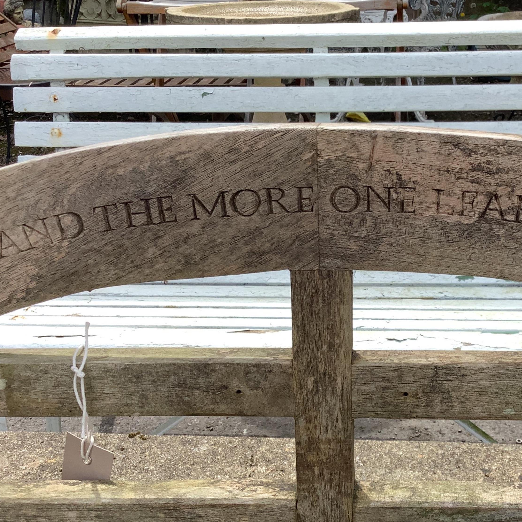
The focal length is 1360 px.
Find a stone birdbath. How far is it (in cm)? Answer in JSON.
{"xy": [264, 16], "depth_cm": 329.7}
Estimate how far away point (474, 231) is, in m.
1.986
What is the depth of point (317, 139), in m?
1.969
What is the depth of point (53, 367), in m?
2.070
